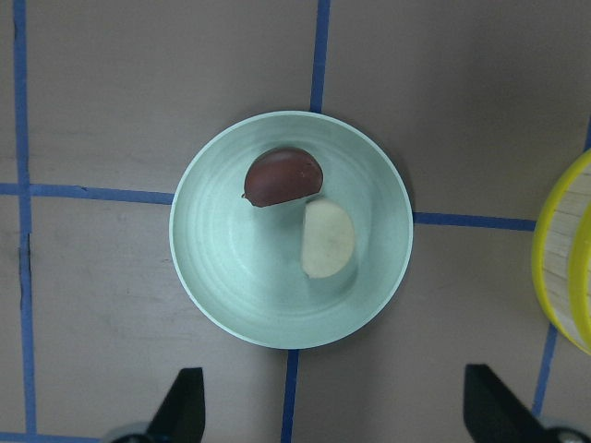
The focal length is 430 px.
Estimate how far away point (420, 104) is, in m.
0.358
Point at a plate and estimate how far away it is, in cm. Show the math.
Pixel: (235, 249)
Endpoints: (169, 229), (412, 229)
Size in pixels = 412 - 169 = 243 px
True size ≈ 19.8 cm
Distance = focal length * true size / size in pixels = 430 * 19.8 / 243 = 35.0 cm
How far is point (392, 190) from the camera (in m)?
0.352
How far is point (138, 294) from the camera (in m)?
0.382
